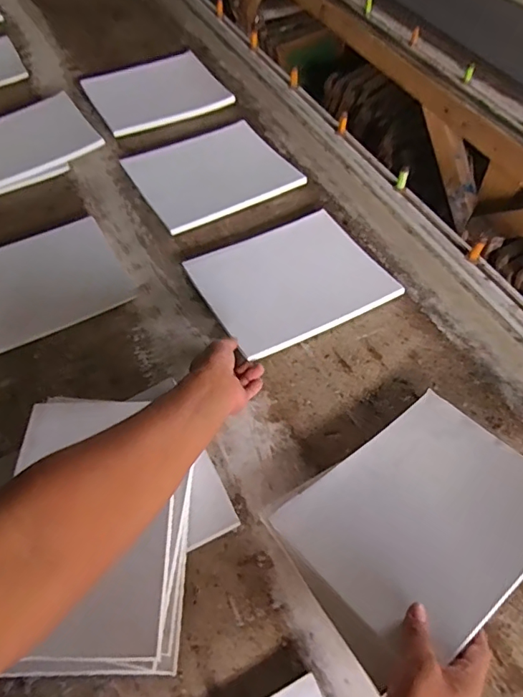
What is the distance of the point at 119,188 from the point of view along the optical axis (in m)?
0.890

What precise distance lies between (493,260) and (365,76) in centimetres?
81.9

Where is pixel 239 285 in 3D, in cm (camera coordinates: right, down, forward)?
(-3.4, -9.8, 74.5)

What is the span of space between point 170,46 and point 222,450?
3.540 feet

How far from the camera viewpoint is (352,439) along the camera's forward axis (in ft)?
2.068

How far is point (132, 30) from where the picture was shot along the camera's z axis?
1245mm

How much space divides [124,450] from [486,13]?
5.012 feet

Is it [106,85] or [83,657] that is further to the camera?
[106,85]

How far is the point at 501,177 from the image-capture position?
1.106m

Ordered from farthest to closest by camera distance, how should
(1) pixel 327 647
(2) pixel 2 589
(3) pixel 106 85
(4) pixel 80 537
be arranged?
1. (3) pixel 106 85
2. (1) pixel 327 647
3. (4) pixel 80 537
4. (2) pixel 2 589

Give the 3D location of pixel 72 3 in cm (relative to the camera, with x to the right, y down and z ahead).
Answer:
(-50.3, -91.9, 128.6)

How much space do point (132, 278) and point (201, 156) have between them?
11.96 inches

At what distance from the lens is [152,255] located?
2.646ft

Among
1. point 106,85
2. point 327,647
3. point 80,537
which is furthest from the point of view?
point 106,85

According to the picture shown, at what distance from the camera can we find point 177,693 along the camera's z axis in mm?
488

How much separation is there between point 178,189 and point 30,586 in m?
0.733

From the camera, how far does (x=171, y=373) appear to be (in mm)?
699

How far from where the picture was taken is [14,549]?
306mm

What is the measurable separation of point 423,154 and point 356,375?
3.440ft

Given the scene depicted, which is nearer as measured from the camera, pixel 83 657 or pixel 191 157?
pixel 83 657

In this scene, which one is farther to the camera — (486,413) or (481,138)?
(481,138)

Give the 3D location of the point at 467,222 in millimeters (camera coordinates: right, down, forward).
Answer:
(530, -325, 1242)

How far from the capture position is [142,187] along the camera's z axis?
0.897 metres
